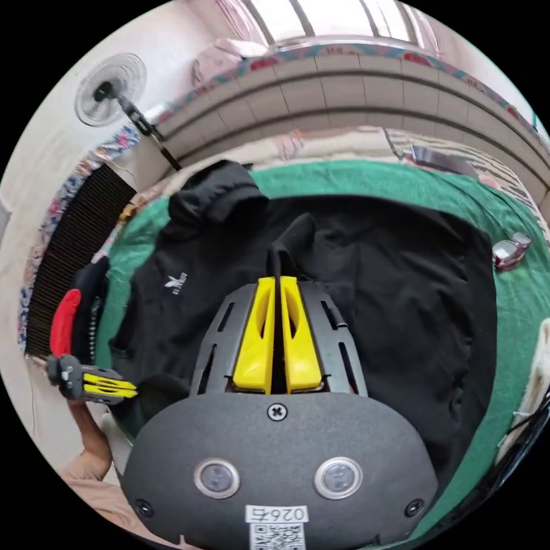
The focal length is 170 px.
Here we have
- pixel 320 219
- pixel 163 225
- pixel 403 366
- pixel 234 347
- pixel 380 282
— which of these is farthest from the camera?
pixel 163 225

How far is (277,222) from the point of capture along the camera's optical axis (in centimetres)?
27.6

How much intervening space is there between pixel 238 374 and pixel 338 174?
34.5 centimetres

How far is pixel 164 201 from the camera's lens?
1.740ft

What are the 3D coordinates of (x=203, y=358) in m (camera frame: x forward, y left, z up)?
(0.066, 0.032, -0.036)

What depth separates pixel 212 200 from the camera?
0.990 feet

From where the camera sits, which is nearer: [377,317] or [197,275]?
[377,317]

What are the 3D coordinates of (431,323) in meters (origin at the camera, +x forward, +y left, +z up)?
(0.140, -0.180, -0.054)

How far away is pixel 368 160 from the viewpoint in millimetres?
275

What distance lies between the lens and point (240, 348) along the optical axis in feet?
0.232

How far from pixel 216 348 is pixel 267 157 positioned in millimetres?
514

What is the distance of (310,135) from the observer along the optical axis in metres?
0.418

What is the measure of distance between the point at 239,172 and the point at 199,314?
0.311 meters

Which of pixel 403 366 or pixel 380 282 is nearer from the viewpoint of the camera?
pixel 403 366

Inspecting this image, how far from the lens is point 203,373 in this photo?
6.0cm

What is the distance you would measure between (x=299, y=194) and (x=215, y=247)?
0.180 meters

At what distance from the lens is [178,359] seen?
0.237m

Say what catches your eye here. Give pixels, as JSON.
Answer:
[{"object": "fan", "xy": [108, 88]}]
